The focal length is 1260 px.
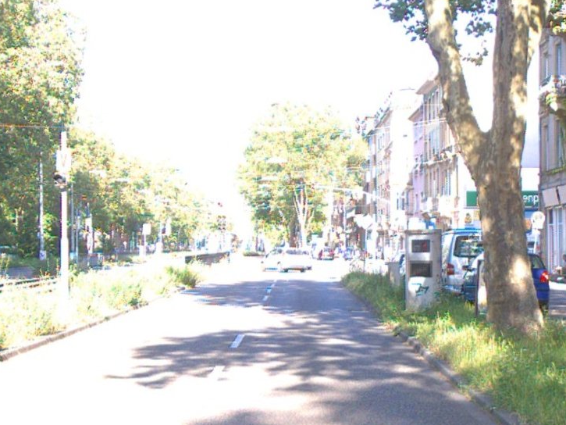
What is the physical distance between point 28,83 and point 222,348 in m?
51.2

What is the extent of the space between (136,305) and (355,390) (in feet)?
54.5

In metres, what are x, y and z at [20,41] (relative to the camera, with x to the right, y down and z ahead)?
(-14.44, -8.98, 70.31)

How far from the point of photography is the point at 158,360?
17.5 meters

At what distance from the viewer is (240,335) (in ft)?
74.9

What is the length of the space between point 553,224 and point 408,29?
125 ft

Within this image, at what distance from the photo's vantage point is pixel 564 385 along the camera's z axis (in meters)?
11.3

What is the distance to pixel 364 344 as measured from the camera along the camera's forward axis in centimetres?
2087

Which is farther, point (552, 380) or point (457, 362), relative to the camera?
point (457, 362)

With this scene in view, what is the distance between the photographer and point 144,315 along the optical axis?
94.5 feet

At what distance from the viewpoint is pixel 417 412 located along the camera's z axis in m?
12.0

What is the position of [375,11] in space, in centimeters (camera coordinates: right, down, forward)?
(157, -325, 2140)

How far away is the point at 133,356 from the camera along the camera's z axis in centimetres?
1812

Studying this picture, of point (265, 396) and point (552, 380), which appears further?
point (265, 396)

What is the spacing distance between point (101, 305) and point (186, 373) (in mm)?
12655

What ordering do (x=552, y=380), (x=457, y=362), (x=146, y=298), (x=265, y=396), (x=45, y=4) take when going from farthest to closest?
(x=45, y=4), (x=146, y=298), (x=457, y=362), (x=265, y=396), (x=552, y=380)

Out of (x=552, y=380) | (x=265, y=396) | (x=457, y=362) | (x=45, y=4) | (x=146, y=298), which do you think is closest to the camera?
(x=552, y=380)

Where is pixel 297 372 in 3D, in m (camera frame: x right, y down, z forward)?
(0.19, 1.93, 15.94)

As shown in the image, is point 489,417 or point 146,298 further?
point 146,298

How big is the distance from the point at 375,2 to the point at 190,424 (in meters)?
11.6

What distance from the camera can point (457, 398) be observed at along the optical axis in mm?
13207

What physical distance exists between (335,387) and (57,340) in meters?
6.88

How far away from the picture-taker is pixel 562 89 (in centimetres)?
5488
